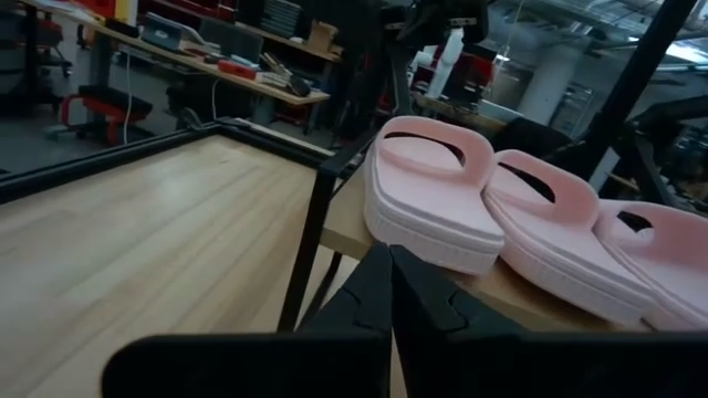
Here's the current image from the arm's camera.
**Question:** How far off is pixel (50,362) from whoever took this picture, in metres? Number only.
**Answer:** 0.237

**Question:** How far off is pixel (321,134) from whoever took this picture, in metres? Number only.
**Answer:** 4.613

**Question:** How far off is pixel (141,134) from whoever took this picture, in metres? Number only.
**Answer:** 2.694

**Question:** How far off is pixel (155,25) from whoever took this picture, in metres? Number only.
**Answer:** 2.099

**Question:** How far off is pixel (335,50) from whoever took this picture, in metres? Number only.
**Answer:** 4.428

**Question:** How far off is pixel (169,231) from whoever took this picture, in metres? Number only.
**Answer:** 0.410

